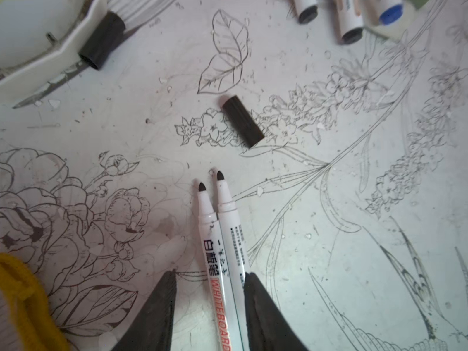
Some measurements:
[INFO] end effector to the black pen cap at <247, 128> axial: 71 millimetres.
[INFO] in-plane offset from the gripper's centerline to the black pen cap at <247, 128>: Right by 27 millimetres, up by 52 millimetres.
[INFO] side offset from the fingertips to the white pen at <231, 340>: Right by 14 millimetres.
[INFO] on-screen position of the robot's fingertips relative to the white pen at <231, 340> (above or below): Above.
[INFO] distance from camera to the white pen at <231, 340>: 116 millimetres.
